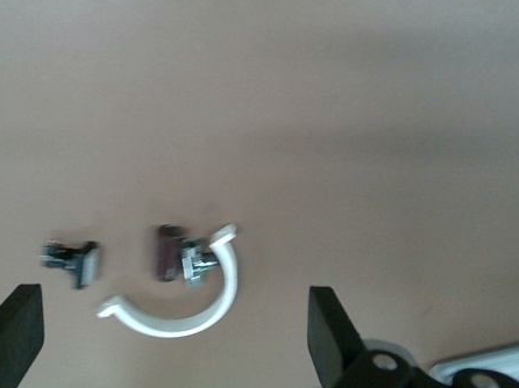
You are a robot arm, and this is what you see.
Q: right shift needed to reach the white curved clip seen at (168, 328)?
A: Nope
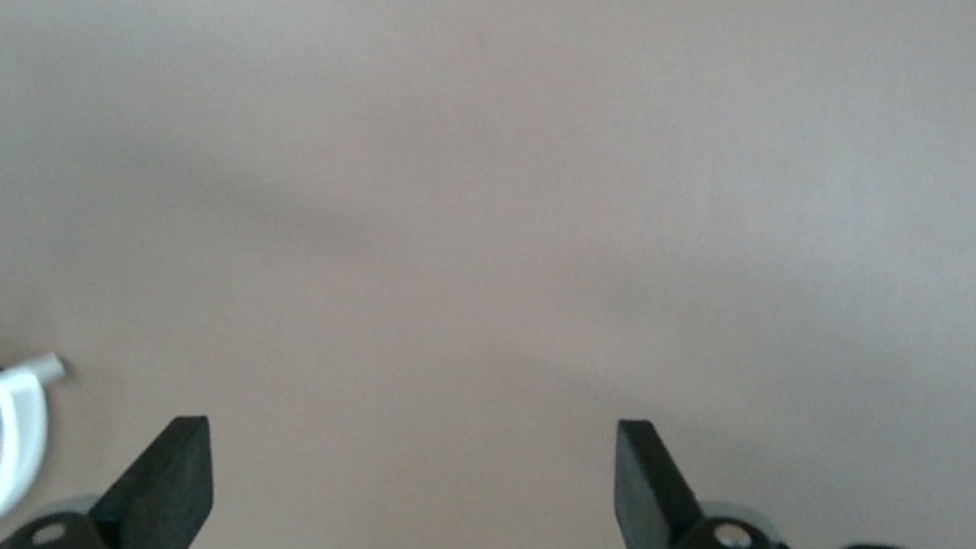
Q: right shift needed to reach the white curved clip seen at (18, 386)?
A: Nope
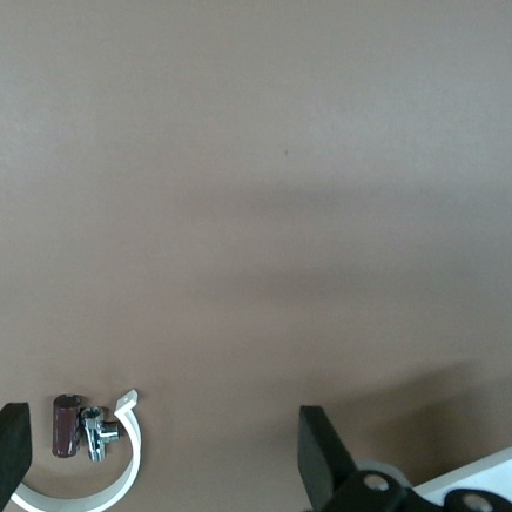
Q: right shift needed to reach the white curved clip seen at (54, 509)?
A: Nope
